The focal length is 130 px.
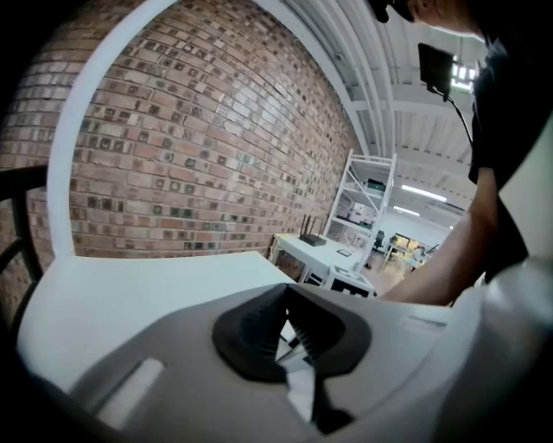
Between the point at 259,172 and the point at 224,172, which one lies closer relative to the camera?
the point at 224,172

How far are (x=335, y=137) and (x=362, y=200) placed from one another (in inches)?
41.45

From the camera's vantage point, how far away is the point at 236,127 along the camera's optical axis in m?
0.610

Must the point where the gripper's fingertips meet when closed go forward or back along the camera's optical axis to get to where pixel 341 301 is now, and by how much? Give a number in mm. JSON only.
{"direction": "back", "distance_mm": 41}

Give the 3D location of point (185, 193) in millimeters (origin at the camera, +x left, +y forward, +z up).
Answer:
(453, 556, 123)

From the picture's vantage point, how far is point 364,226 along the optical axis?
1561mm

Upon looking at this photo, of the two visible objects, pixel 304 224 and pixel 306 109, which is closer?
pixel 306 109

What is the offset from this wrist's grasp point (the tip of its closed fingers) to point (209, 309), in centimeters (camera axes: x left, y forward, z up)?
(4.7, -4.9, 0.1)

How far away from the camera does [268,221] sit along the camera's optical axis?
1002mm

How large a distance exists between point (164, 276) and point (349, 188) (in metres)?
1.901

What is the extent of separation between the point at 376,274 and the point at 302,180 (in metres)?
3.562

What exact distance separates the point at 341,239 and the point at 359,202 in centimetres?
79.0

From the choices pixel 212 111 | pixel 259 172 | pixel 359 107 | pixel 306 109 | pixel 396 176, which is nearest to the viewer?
pixel 212 111

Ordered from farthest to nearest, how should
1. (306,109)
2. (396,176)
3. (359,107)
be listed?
(396,176) → (359,107) → (306,109)

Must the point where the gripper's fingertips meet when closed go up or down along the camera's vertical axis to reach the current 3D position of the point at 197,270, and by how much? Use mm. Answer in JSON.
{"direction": "down", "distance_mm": 120}

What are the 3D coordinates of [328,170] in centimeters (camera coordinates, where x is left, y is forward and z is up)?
(-58.5, 138.3, 55.5)

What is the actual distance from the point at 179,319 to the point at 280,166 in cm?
96.8

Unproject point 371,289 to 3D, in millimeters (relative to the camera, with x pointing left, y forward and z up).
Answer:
(-124, 136, -93)

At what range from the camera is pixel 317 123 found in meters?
1.024

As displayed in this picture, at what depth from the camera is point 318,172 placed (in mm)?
1256

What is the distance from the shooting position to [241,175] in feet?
2.398

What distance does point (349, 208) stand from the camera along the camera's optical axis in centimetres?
225.5

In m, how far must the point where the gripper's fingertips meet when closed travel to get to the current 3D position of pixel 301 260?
0.854

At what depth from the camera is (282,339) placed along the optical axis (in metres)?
0.239

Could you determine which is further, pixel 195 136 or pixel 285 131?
pixel 285 131

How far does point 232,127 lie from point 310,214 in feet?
3.575

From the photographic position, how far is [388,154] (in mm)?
2134
